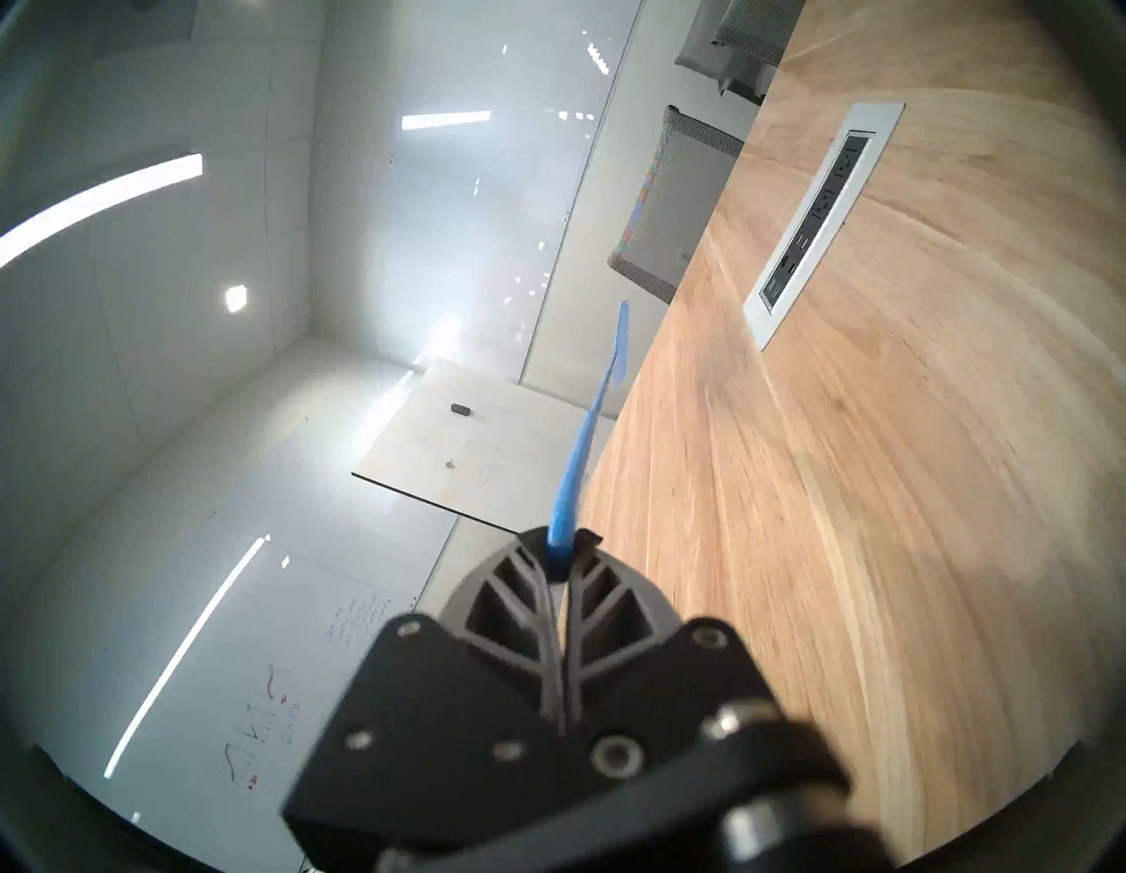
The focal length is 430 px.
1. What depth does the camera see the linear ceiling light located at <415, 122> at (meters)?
2.385 m
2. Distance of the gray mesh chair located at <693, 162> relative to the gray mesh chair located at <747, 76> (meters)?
1.480 m
